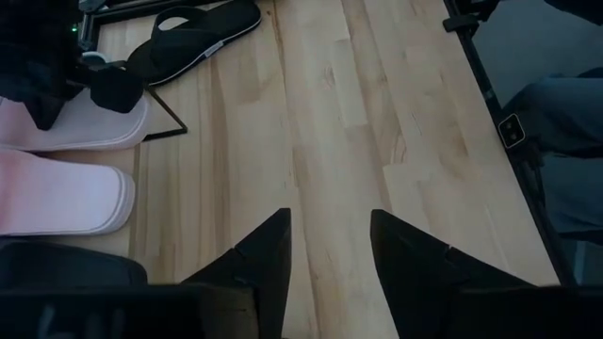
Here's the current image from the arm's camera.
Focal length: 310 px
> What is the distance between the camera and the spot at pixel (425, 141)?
Around 50.2 cm.
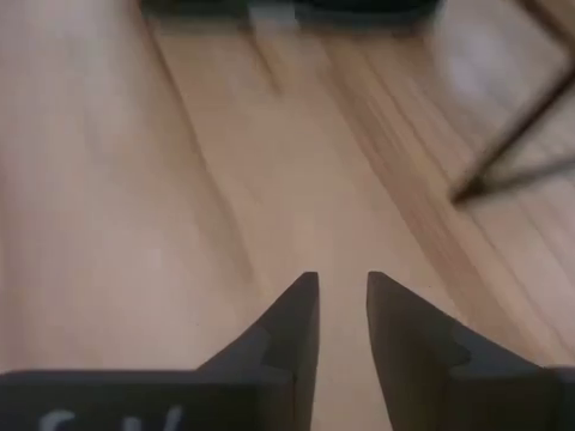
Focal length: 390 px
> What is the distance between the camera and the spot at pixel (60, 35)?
Around 33.3 cm.
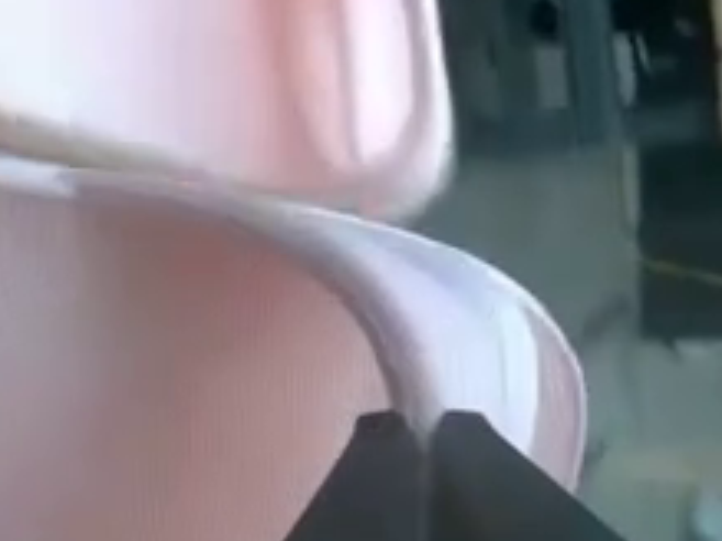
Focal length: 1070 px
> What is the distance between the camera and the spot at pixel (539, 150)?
Around 271.7 cm.
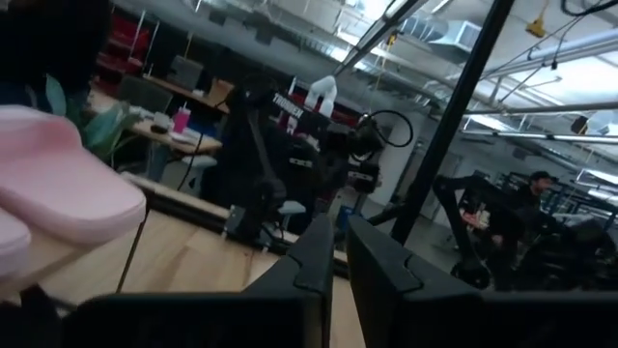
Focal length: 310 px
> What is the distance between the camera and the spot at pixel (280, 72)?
Around 462.2 cm.
